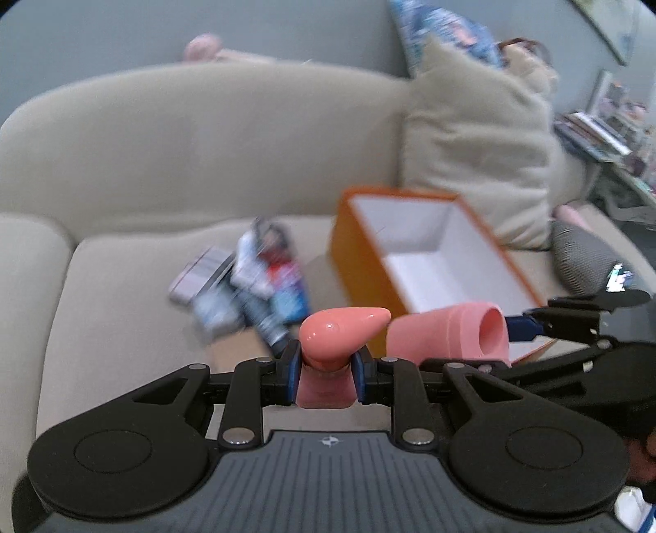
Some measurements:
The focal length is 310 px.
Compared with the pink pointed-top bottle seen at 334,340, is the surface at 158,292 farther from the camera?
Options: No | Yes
Yes
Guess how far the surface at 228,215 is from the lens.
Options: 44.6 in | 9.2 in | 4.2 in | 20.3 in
20.3 in
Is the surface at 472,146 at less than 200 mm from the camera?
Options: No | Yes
No
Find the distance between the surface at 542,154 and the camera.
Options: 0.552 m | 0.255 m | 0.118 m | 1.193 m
0.552 m
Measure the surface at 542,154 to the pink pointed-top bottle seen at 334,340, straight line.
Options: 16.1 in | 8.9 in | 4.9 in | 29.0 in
29.0 in
